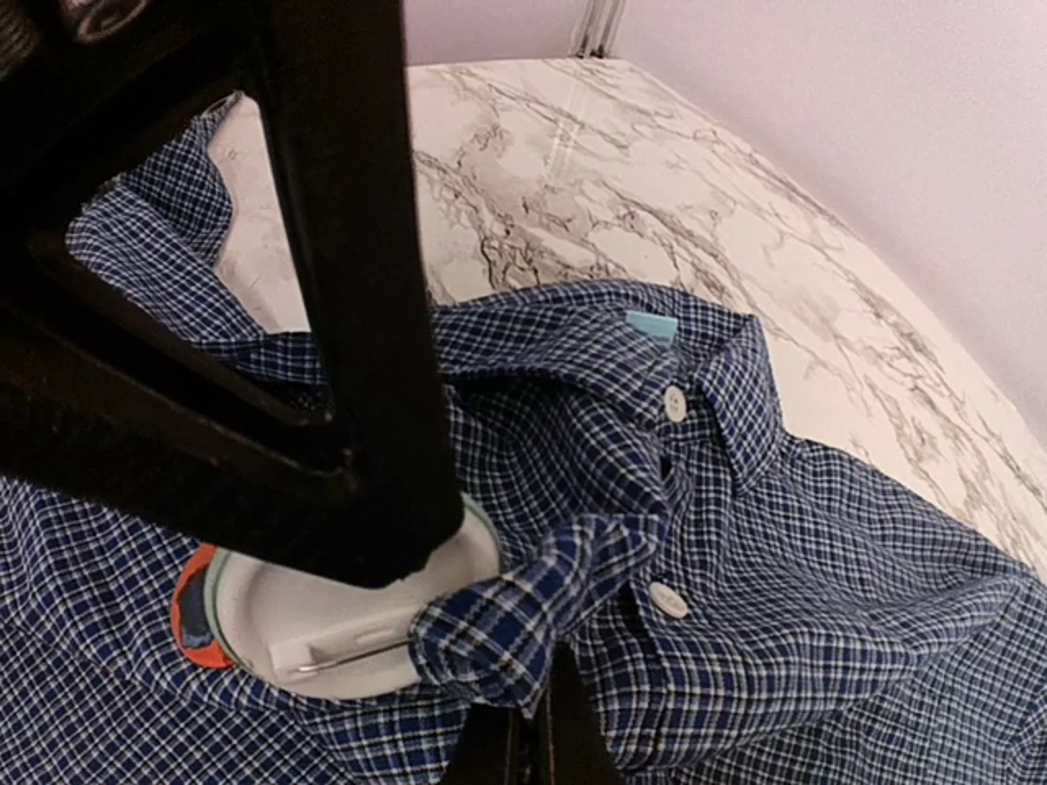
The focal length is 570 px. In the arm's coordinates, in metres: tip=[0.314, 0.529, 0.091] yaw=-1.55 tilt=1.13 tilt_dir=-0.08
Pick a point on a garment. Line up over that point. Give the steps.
Garment: at (856, 641)
Spot straight below the gripper: (516, 674)
Error right in the picture ≈ 0.110 m
Error up in the picture ≈ 0.007 m
Picture right, in the arm's axes = (cos(yaw), sin(yaw)) = (cos(-1.55), sin(-1.55)) = (0.021, -1.000)
Picture up, in the arm's axes = (-sin(yaw), cos(yaw)) = (1.000, 0.021)
Move = error right × picture right + error up × picture up = 0.110 × (0.021, -1.000) + 0.007 × (1.000, 0.021) = (0.009, -0.110) m
Goal = tip + move = (0.314, 0.529) + (0.009, -0.110) = (0.323, 0.419) m
Distance to move = √(0.009² + (-0.110)²) = 0.110 m
Lined up before moving (within 0.02 m)? 0.110 ≥ 0.02, so no
